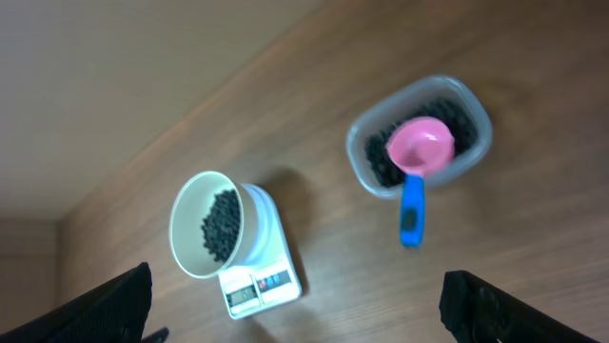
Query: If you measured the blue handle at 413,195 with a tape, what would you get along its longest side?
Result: 8.0 centimeters
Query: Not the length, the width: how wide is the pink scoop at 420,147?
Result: 7.2 centimeters
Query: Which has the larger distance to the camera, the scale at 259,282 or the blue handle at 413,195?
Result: the scale
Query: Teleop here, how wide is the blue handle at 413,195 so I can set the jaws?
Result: 2.5 centimeters
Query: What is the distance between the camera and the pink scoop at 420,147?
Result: 39.3 centimeters
